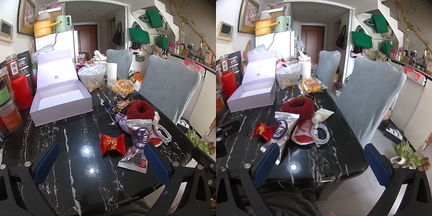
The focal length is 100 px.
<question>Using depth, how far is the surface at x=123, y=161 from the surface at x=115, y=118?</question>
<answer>Approximately 162 mm.</answer>
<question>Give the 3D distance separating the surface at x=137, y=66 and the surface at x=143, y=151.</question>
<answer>2326 mm or so.</answer>
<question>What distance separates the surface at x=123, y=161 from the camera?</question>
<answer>Approximately 201 mm.</answer>
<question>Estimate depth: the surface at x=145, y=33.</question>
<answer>1587 mm or so.</answer>
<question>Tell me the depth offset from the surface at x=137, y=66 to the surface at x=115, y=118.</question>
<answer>About -1831 mm.</answer>
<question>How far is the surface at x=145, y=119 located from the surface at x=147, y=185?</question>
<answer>155 mm</answer>
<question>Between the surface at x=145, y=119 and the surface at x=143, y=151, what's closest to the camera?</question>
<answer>The surface at x=143, y=151 is nearer the lens.</answer>
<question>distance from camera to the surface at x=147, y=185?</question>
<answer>The depth is 157 mm.</answer>
